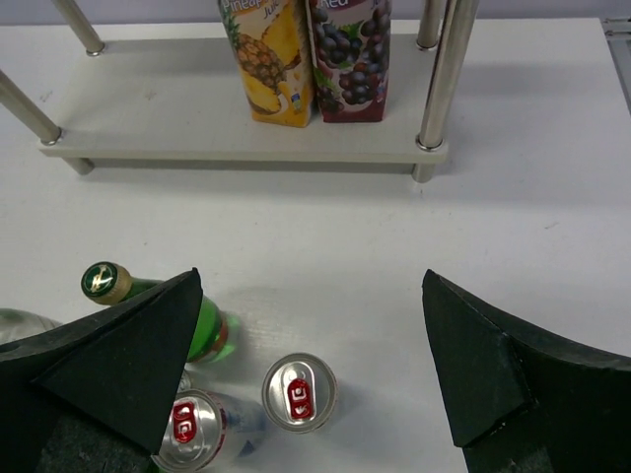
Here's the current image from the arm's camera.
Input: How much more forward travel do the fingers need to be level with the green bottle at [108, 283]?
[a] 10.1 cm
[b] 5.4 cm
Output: b
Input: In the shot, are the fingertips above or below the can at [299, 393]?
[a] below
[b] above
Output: b
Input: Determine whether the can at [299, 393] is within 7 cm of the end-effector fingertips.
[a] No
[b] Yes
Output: a
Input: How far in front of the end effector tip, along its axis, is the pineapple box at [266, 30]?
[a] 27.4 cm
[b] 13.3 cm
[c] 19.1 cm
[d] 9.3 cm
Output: a
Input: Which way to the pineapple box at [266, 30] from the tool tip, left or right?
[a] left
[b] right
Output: a
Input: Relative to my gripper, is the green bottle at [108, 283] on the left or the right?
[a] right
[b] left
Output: b
